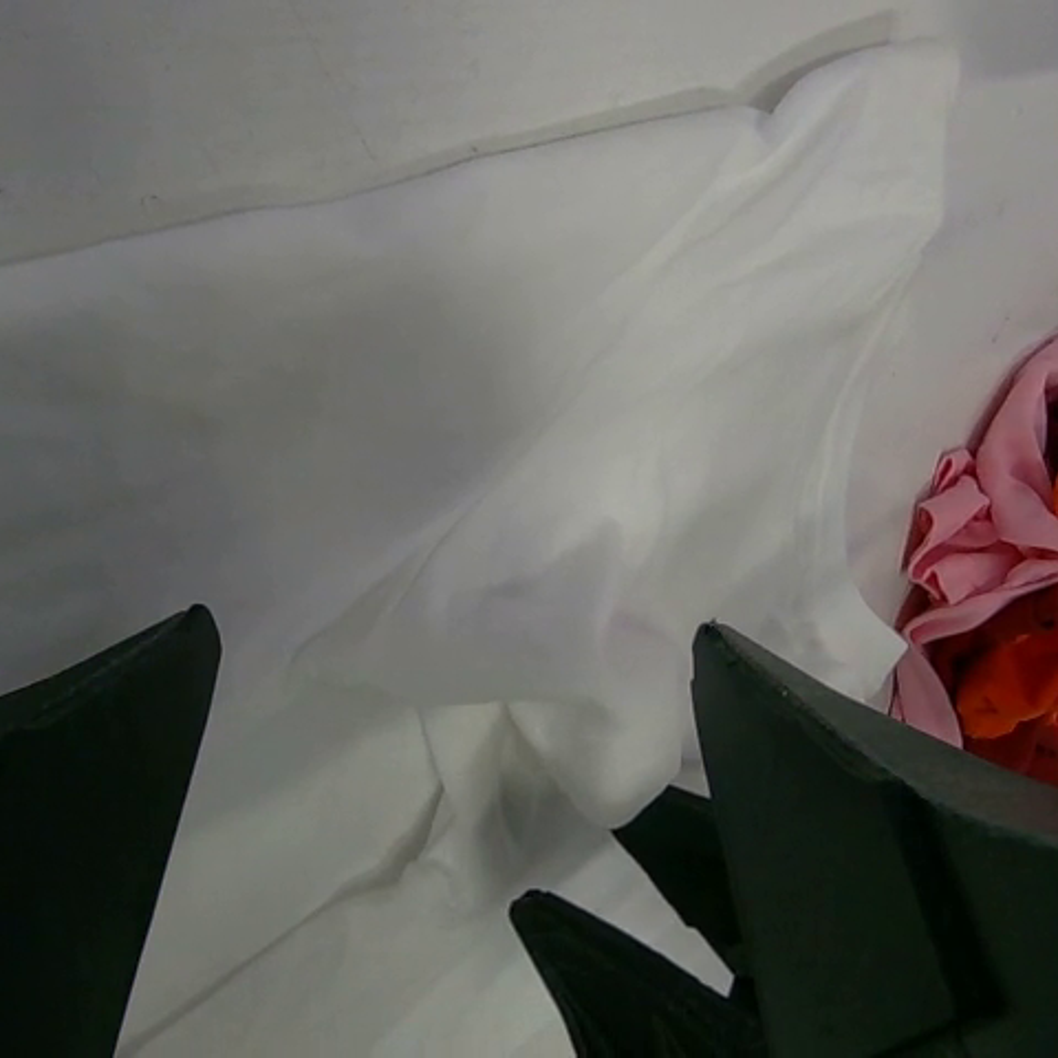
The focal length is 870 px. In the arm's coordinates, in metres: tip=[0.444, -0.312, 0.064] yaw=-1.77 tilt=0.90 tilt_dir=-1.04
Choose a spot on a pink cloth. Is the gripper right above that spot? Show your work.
Pink cloth: at (990, 538)
Going straight down, the gripper lands at: (312, 567)
Offset right in the image: about 0.351 m
Offset up in the image: about -0.067 m (measured in the arm's xy plane; from this camera angle, the point appears above the landing spot)
Image right, in the arm's axes = (cos(yaw), sin(yaw)) = (cos(-1.77), sin(-1.77)) = (-0.198, -0.980)
Image up, in the arm's axes = (-sin(yaw), cos(yaw)) = (0.980, -0.198)
Move = offset right * image right + offset up * image up = 0.351 * (-0.198, -0.980) + (-0.067) * (0.980, -0.198) = (-0.135, -0.331) m
Goal = tip + move = (0.444, -0.312) + (-0.135, -0.331) = (0.309, -0.643) m
Distance to move = sqrt((-0.135)^2 + (-0.331)^2) = 0.357 m
Lined up (within 0.02 m)? 0.357 >= 0.02, so no
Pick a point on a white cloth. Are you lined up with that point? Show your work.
White cloth: at (477, 428)
Going straight down, the gripper lands at: (312, 567)
Offset right in the image: about 0.043 m
Offset up in the image: about 0.024 m
Image right, in the arm's axes = (cos(yaw), sin(yaw)) = (cos(-1.77), sin(-1.77)) = (-0.198, -0.980)
Image up, in the arm's axes = (-sin(yaw), cos(yaw)) = (0.980, -0.198)
Move = offset right * image right + offset up * image up = 0.043 * (-0.198, -0.980) + 0.024 * (0.980, -0.198) = (0.015, -0.047) m
Goal = tip + move = (0.444, -0.312) + (0.015, -0.047) = (0.459, -0.359) m
Distance to move = sqrt(0.015^2 + (-0.047)^2) = 0.049 m
Lined up (within 0.02 m)? 0.049 >= 0.02, so no
